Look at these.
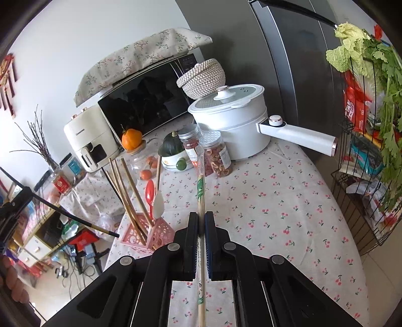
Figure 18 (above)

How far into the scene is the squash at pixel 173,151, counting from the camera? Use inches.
19 in

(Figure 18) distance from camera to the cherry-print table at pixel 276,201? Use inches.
12 in

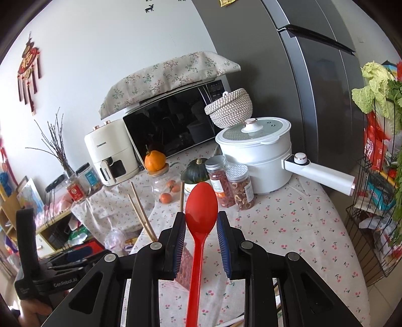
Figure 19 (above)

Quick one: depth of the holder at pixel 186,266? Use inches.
10 in

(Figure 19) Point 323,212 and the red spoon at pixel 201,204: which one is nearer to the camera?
the red spoon at pixel 201,204

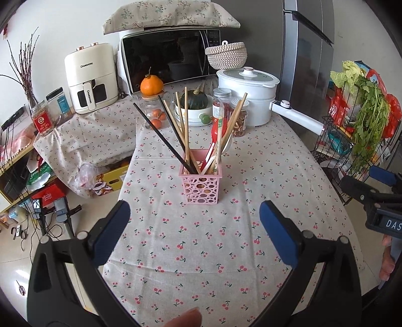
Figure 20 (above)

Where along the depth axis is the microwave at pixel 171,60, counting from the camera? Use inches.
22 in

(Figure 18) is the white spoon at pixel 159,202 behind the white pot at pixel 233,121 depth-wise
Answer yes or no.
no

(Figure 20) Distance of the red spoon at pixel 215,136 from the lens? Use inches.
12 in

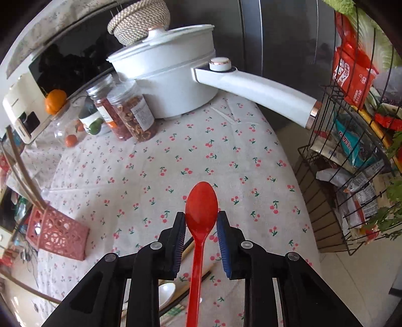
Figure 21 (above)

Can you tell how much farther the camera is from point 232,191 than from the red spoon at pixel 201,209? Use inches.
4 in

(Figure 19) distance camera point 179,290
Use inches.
11 in

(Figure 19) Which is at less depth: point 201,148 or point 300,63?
point 300,63

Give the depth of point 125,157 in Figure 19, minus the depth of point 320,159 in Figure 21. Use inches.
15 in

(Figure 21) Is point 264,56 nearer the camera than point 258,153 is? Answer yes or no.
no

